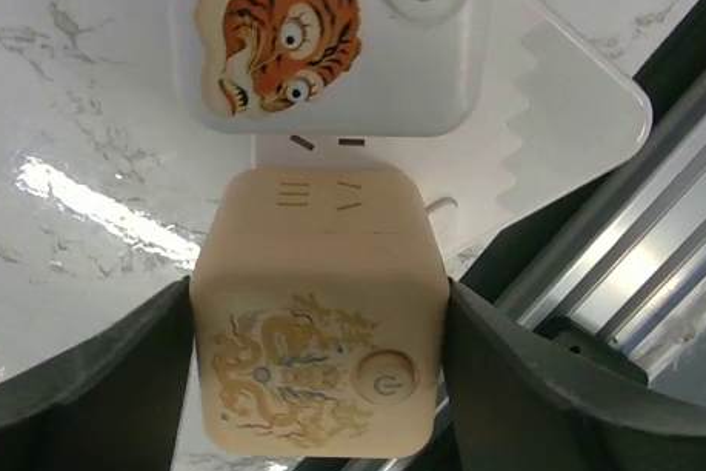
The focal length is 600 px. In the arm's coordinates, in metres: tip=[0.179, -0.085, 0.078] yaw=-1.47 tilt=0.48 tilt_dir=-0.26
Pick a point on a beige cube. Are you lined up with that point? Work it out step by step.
Beige cube: pixel (319, 282)
Where the gripper would land: (314, 294)
Gap right in the picture ≈ -0.002 m
Gap up in the picture ≈ 0.013 m
Picture right, in the arm's axes = (cos(yaw), sin(yaw)) = (cos(-1.47), sin(-1.47)) = (0.101, -0.995)
Picture up, in the arm's axes = (-sin(yaw), cos(yaw)) = (0.995, 0.101)
Move = gap right × picture right + gap up × picture up = -0.002 × (0.101, -0.995) + 0.013 × (0.995, 0.101) = (0.013, 0.003) m
New position = tip + move = (0.179, -0.085) + (0.013, 0.003) = (0.192, -0.082) m
Length of the move = √(0.013² + 0.003²) = 0.013 m
Lined up (within 0.02 m)? 0.013 < 0.02, so yes
